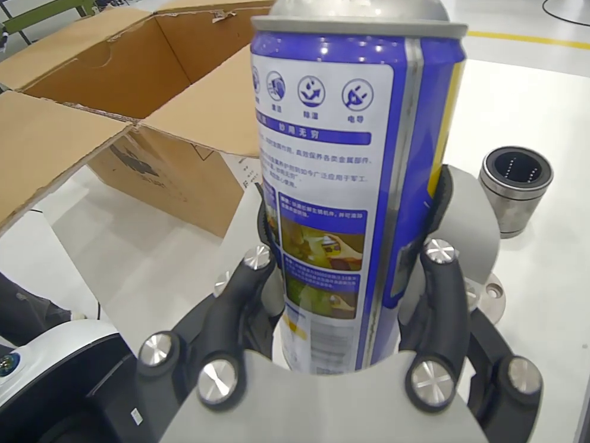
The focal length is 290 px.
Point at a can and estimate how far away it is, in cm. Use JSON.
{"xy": [359, 63], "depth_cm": 6.3}
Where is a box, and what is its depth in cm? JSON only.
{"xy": [142, 98], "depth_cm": 45.7}
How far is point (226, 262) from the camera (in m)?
0.093
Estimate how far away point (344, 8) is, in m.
0.066
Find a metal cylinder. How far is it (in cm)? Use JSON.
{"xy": [520, 168], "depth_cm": 23.7}
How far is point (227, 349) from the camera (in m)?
0.065
